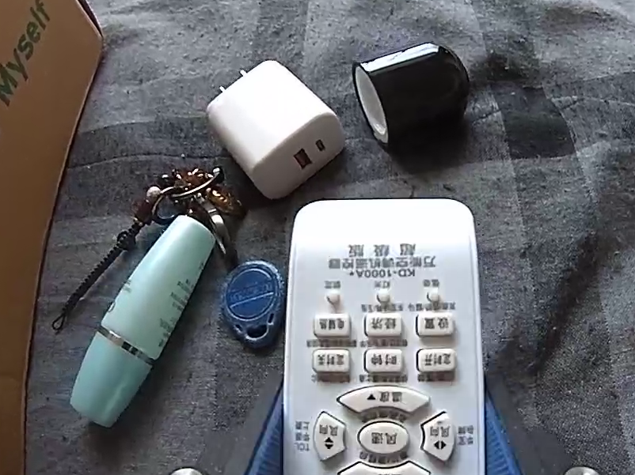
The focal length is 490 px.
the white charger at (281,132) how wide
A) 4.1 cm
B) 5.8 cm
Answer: A
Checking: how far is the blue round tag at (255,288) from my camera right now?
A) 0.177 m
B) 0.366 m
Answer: A
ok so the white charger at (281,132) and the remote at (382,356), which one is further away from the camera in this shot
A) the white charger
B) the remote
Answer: A
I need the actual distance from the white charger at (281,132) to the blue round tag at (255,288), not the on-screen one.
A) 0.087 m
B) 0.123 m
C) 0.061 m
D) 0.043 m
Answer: C
